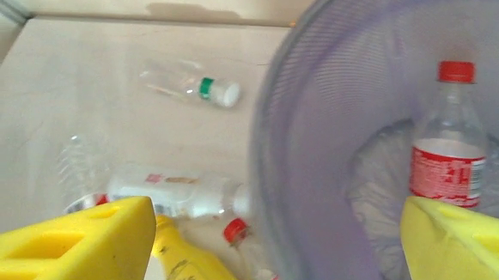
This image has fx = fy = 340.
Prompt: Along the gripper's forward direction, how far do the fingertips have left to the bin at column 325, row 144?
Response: About 15.6 cm

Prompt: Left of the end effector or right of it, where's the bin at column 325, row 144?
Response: Right

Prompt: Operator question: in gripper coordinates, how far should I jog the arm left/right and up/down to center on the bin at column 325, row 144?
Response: 4.0 cm right, then 8.8 cm down

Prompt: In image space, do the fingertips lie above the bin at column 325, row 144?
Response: No

